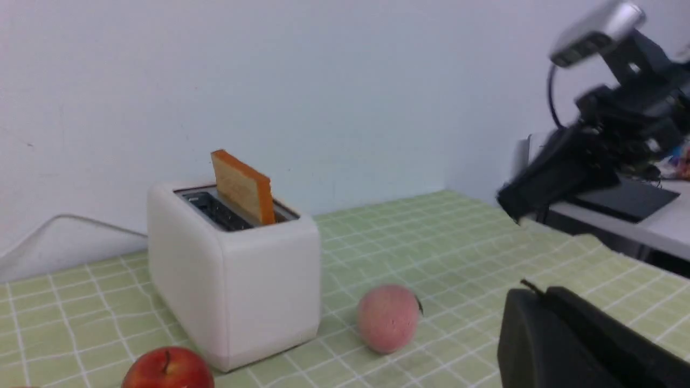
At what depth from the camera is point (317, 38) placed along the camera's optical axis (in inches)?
31.99

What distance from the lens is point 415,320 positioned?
0.567m

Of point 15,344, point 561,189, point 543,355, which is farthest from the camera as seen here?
point 15,344

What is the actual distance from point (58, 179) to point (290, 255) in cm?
38.5

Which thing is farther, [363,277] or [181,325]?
[363,277]

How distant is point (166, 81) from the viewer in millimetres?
700

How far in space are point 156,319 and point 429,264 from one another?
0.439 metres

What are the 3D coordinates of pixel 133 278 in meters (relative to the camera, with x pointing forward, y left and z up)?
(0.686, 0.301, -0.110)

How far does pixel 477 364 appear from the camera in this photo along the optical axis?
59.4 centimetres

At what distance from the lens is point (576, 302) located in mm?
105

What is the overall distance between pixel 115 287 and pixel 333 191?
428 mm

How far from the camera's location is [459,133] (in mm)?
1102

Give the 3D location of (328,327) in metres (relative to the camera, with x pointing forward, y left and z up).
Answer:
(0.625, 0.026, -0.163)

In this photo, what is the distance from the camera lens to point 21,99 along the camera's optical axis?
1.995ft

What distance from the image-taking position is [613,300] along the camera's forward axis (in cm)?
75.9

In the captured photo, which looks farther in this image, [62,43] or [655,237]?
[655,237]

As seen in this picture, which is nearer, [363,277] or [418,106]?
[363,277]

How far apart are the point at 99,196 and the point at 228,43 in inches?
11.48

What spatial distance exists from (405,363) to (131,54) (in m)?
0.539

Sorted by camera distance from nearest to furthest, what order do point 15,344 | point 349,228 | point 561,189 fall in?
point 561,189 → point 15,344 → point 349,228

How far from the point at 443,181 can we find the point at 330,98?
38.5cm

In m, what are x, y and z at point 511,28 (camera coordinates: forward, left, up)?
(1.075, -0.359, 0.378)

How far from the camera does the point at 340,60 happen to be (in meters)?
0.854
